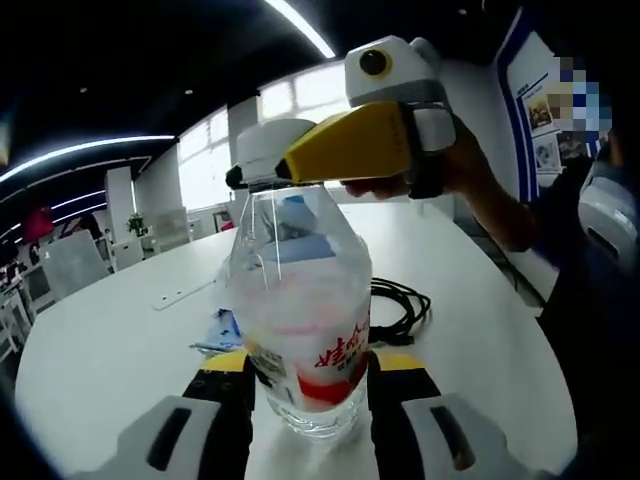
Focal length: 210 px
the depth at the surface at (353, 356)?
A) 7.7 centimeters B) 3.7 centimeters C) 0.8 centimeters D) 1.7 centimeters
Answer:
A
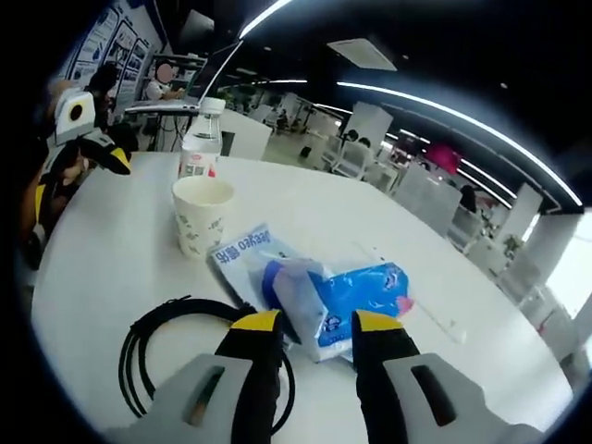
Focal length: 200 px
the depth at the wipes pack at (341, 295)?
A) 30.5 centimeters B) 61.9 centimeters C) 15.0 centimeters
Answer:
C
